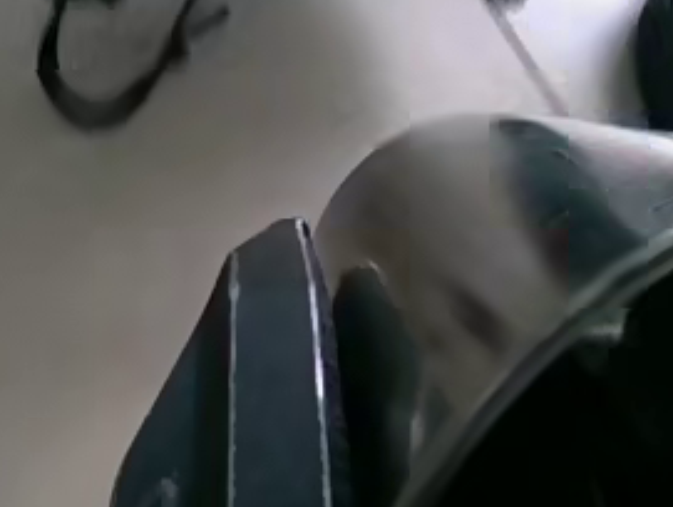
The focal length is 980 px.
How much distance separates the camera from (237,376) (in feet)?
0.217

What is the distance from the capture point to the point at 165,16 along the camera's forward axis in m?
0.230

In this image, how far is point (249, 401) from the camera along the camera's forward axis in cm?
6.4

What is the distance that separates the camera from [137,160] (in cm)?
20.8

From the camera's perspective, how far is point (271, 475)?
60mm

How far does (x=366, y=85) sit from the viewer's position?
9.98 inches

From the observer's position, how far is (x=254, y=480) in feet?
0.195

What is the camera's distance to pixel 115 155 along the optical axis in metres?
0.206

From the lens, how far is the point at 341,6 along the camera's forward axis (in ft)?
0.865
